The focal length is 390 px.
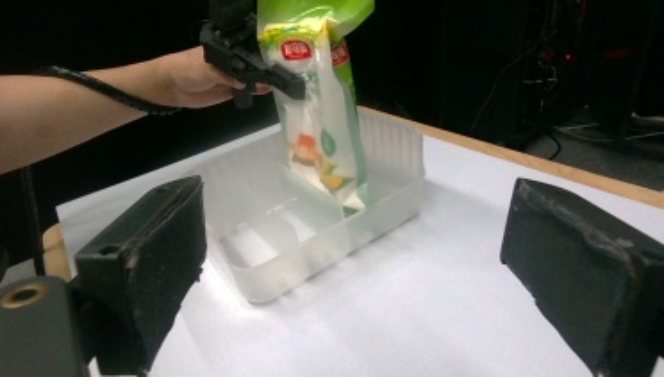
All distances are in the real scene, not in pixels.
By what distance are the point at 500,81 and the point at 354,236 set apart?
57.77 inches

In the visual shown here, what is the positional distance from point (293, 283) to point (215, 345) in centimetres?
8.3

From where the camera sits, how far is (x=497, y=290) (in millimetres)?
329

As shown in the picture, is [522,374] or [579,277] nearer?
[579,277]

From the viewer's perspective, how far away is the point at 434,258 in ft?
1.214

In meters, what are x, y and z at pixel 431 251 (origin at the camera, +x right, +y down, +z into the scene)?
(0.095, 0.060, 0.380)

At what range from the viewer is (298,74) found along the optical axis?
0.360 metres

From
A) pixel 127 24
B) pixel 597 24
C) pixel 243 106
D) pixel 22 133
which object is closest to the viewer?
pixel 22 133

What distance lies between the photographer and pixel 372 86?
65.01 inches

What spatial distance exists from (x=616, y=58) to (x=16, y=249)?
94.62 inches

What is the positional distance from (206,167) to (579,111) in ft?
6.955

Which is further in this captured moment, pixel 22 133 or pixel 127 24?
pixel 127 24

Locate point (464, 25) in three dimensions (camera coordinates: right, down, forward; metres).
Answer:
(0.533, -0.654, 1.568)

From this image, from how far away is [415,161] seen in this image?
41.7 centimetres

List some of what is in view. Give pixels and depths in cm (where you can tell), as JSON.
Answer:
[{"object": "bag", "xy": [316, 93], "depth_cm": 34.0}, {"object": "clear tub", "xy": [331, 227]}]

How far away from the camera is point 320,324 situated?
321mm

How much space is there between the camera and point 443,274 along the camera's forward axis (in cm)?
35.1

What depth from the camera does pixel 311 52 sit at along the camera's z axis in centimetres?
33.1
